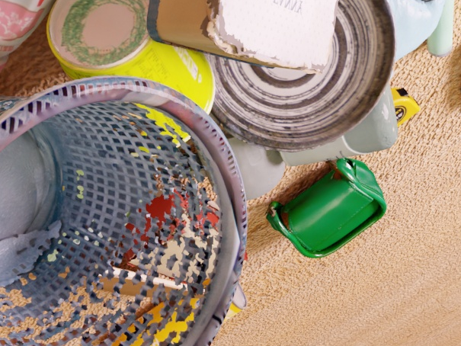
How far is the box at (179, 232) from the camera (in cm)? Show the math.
Edges: (121, 241), (244, 241)
Physical size ≈ 13.6 cm
Apparent size = 244 - 121 = 123 px
Focal length ≈ 700 px
Distance from the camera = focal length × physical size / apparent size = 700 × 13.6 / 123 = 77.4 cm
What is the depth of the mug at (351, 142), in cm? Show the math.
Edges: (286, 165), (393, 99)
Physical size ≈ 12.2 cm
Apparent size = √((393 - 286)² + (165 - 99)²) = 126 px
Distance from the camera = focal length × physical size / apparent size = 700 × 12.2 / 126 = 67.8 cm
